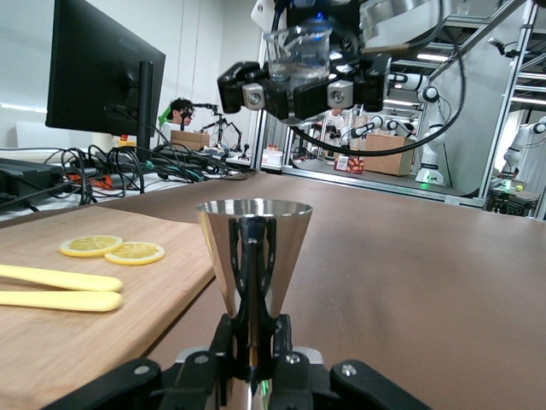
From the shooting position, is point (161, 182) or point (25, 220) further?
point (161, 182)

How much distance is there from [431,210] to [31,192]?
1.08 m

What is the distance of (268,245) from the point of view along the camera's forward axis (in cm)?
11.4

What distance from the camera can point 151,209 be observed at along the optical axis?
0.60m

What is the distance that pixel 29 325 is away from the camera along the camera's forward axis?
8.16 inches

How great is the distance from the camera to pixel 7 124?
2148 millimetres

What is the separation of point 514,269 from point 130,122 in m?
1.11

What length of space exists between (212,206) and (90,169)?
0.76 m

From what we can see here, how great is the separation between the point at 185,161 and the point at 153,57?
0.38 m

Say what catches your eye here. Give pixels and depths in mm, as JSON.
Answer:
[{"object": "cup", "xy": [298, 53], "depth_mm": 283}, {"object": "jigger", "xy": [253, 256], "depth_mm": 114}, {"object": "monitor", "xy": [102, 81], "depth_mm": 919}]

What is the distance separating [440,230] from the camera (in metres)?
0.81

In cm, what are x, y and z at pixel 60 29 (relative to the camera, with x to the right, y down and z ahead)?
(-49.1, -40.9, 74.9)

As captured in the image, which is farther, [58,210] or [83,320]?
[58,210]

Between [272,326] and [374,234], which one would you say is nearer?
[272,326]

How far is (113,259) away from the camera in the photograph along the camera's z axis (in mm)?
316

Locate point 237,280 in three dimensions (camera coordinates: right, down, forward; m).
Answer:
(-0.014, 0.026, 0.119)

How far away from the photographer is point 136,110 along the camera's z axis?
1.12 meters

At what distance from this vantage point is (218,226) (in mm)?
115
